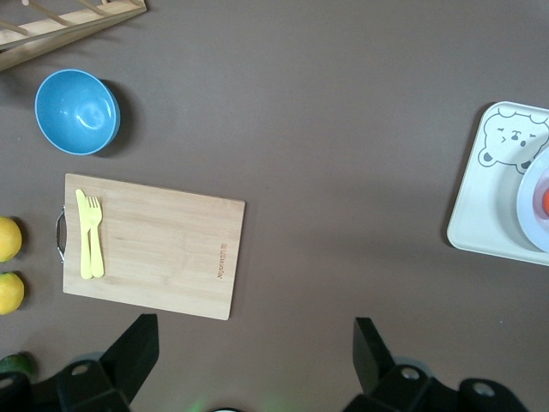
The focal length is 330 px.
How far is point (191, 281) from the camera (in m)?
0.63
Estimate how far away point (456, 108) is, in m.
0.57
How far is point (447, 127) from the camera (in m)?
0.58
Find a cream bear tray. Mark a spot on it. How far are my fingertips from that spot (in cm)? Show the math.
Where the fingertips would meet: pixel (256, 335), depth ≈ 16.4 cm
Cream bear tray: pixel (511, 137), depth ≈ 57.5 cm
Forward = object depth - fingertip depth = 57.5 - 16.4 = 41.1 cm
Right of the fingertips ≈ 42.0 cm
Down from the fingertips ≈ -18.8 cm
Distance = sqrt(forward^2 + right^2 + down^2) = sqrt(41.1^2 + 42.0^2 + (-18.8)^2) = 61.7 cm
